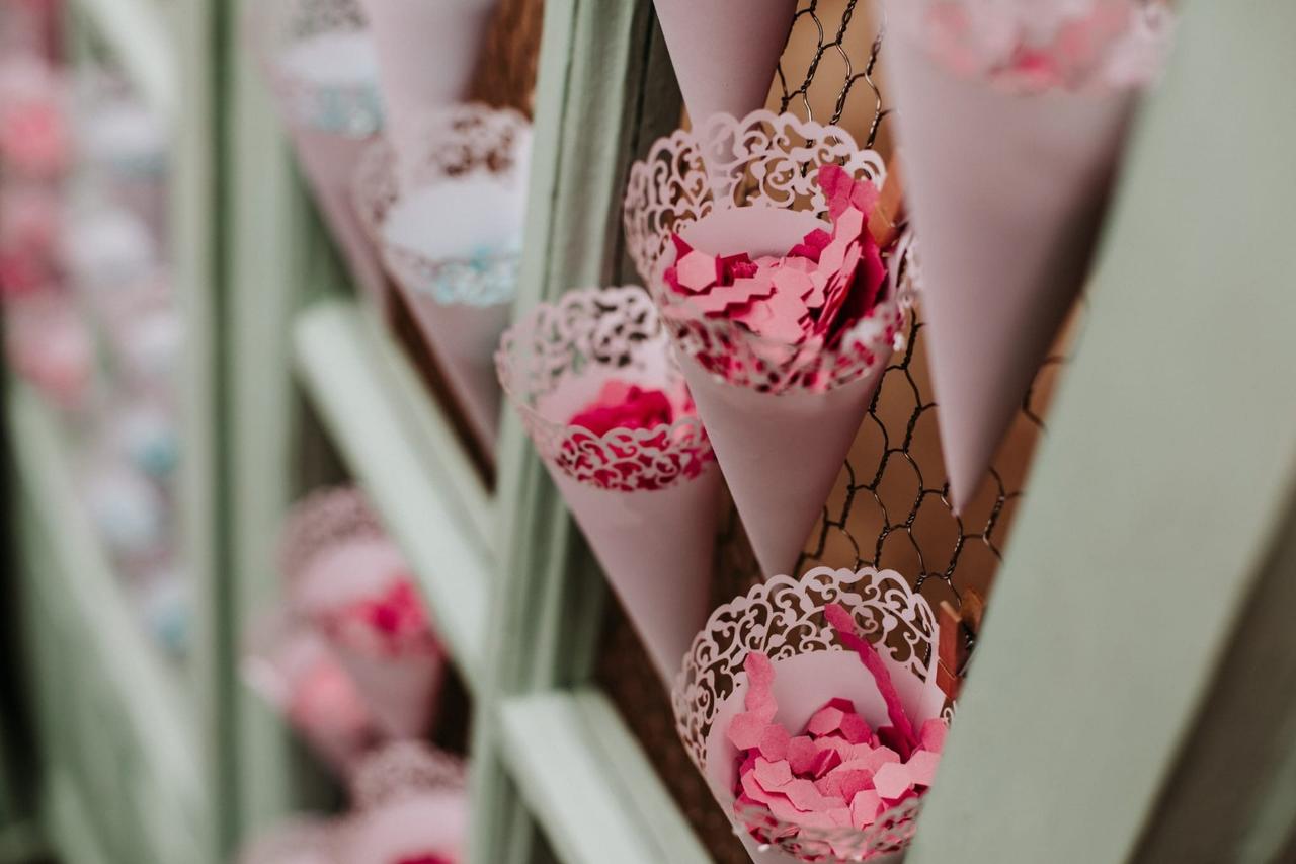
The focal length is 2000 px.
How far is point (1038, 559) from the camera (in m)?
0.515
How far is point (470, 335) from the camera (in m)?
0.809
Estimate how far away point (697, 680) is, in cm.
63.3
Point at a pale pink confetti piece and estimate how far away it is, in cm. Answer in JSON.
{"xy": [875, 670], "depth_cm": 61.8}
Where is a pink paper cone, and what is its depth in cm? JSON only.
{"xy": [757, 387], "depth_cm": 59.2}
